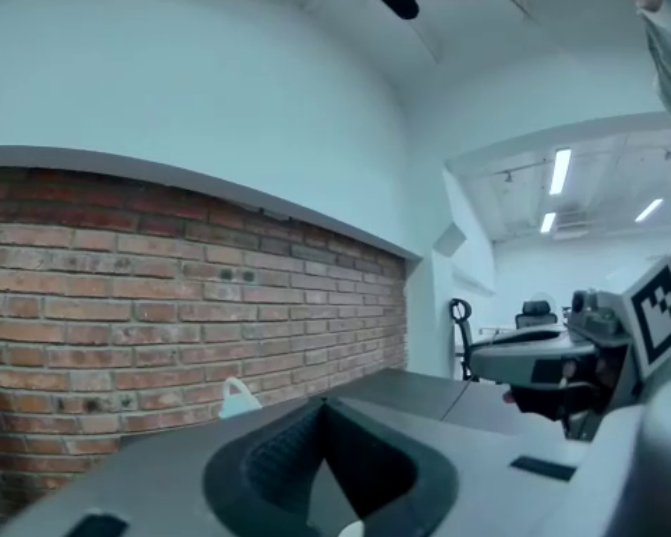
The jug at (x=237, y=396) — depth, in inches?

11.6 inches

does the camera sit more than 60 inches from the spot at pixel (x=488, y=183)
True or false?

true

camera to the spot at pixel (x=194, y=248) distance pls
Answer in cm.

53.3 centimeters

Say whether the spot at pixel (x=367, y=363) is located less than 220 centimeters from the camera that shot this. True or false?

true

